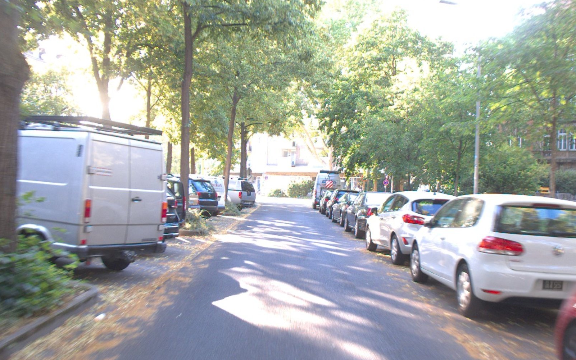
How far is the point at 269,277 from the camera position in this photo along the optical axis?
9.50 meters

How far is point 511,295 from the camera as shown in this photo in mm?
6669

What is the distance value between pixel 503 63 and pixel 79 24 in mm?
9288

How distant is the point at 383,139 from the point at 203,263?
2031cm

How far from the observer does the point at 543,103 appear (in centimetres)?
1324

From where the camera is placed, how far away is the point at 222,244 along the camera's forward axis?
14461mm

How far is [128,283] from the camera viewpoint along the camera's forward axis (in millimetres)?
8600

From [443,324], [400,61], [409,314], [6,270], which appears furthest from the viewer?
[400,61]

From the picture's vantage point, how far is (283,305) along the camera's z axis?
7.30 metres

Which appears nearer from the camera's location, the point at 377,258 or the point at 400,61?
the point at 377,258

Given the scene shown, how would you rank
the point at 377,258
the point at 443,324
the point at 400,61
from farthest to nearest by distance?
the point at 400,61 > the point at 377,258 > the point at 443,324

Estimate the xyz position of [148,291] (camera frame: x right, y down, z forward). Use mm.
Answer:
(-1917, 1464, 7992)

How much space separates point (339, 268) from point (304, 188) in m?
64.1

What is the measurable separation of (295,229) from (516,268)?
1359 cm

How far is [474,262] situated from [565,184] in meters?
35.7

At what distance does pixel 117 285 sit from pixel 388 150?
2129 centimetres

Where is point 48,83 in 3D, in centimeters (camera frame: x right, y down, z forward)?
(-1892, -727, 4578)

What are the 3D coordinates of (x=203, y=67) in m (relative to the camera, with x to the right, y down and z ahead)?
(-4.02, -5.10, 27.67)

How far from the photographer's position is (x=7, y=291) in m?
5.68

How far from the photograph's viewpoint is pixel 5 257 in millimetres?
5409

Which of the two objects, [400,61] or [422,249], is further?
[400,61]

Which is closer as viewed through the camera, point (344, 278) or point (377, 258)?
point (344, 278)

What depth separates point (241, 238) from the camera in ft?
52.8
